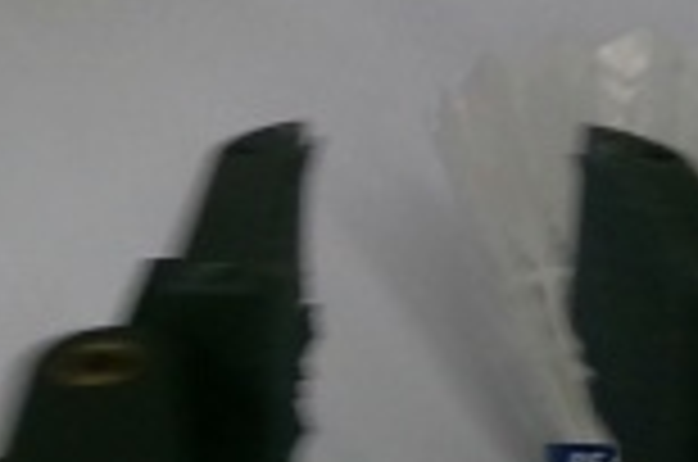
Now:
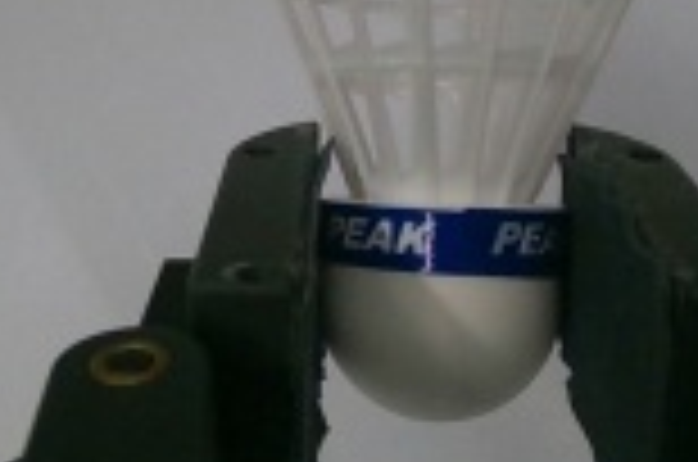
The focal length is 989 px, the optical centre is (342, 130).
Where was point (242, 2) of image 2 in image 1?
[130, 28]
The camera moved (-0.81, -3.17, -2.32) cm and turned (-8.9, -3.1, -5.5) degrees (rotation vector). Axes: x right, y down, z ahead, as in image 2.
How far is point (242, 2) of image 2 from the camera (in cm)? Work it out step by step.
Same point in image 1: (130, 28)
Lens distortion: small
Without the rotation = (130, 28) rotated by (8.9, 3.1, 5.5) degrees = (198, -147)
Disparity in y = -147 − 2 = -149 px
Pixels from centre = -147 − 130 = -277 px
Depth = (focal length × move down − pixels from centre × move ahead) ÷ disparity = (989 × (-3.17) − (-277) × (-2.32)) ÷ (-149) = (-3135.13 − 642.64) ÷ (-149) = -3777.77 ÷ (-149) = 25.4 cm
